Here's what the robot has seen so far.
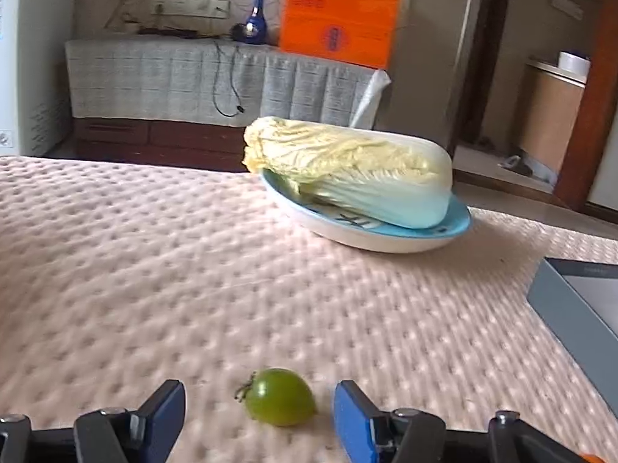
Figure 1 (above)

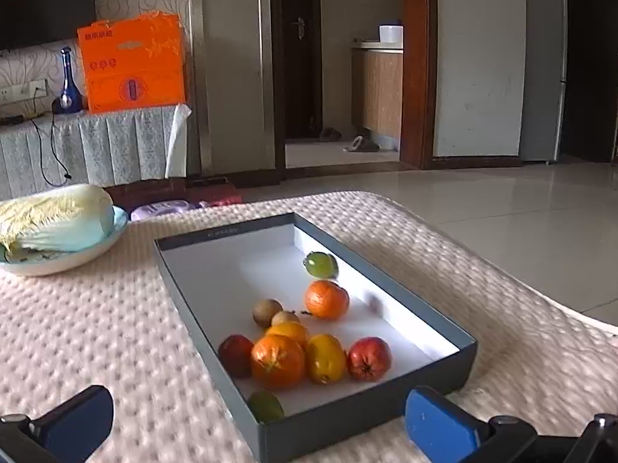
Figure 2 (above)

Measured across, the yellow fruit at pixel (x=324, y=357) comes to 3 cm.
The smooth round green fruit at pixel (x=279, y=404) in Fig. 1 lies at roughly 20 cm from the camera.
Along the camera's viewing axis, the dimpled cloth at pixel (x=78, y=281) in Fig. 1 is 29 cm out.
